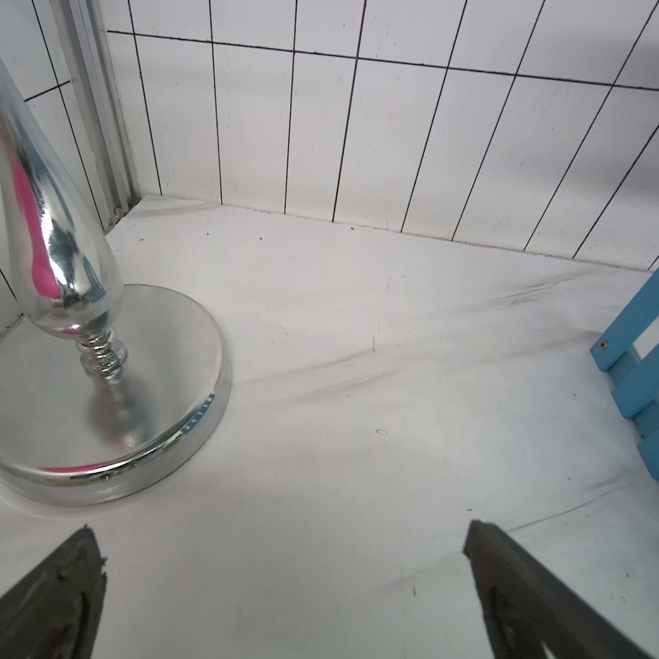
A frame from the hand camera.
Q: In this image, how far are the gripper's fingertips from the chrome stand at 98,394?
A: approx 15.3 centimeters
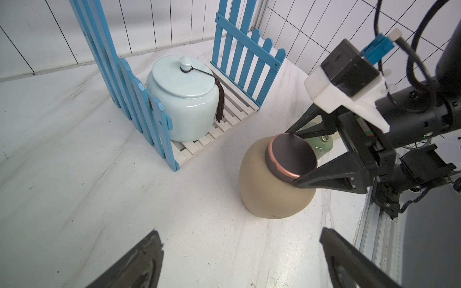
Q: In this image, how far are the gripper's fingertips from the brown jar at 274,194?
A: approx 12.7 centimeters
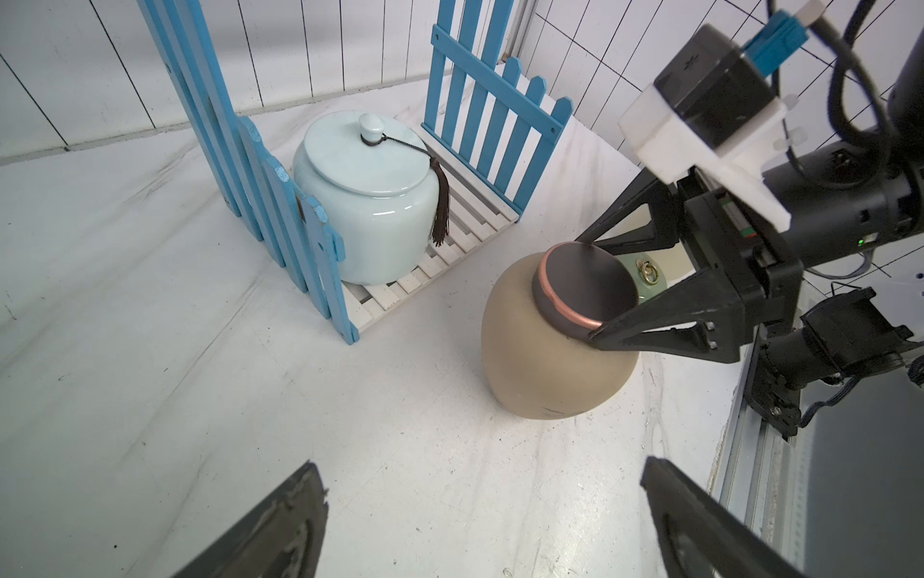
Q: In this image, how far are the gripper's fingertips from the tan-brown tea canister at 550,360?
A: approx 12.5 centimeters
